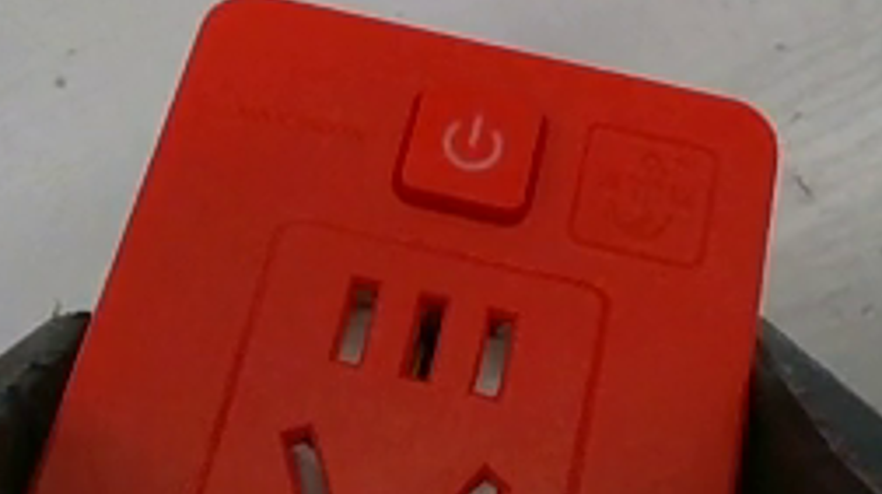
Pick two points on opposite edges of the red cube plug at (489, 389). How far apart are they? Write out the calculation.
Real span: about 5.7 cm
Opposite edges: (102, 301), (740, 446)
Apparent span = sqrt((740 - 102)^2 + (446 - 301)^2) = 654 px
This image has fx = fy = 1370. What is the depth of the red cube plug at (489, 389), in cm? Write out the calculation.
Depth = focal length * real span / apparent span = 1370 * 5.7 / 654 = 11.9 cm
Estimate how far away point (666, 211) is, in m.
0.125
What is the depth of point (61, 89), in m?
0.270
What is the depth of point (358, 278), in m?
0.122
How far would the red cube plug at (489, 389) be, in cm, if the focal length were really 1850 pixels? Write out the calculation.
Depth = focal length * real span / apparent span = 1850 * 5.7 / 654 = 16.1 cm
